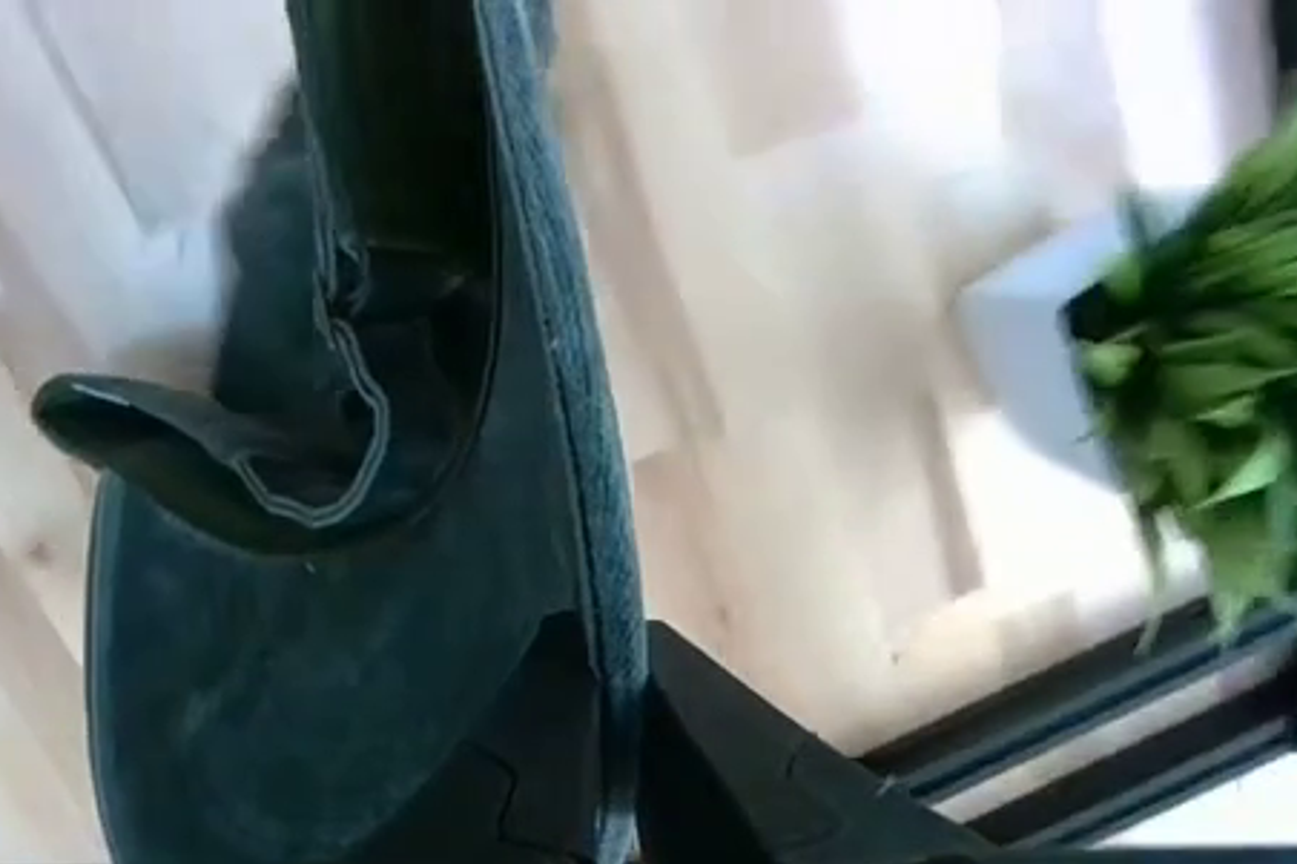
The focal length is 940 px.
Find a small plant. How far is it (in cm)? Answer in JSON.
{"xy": [1266, 328], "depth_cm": 21.5}
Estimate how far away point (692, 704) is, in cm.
8.1
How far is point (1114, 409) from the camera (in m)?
0.253
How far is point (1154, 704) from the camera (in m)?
0.374
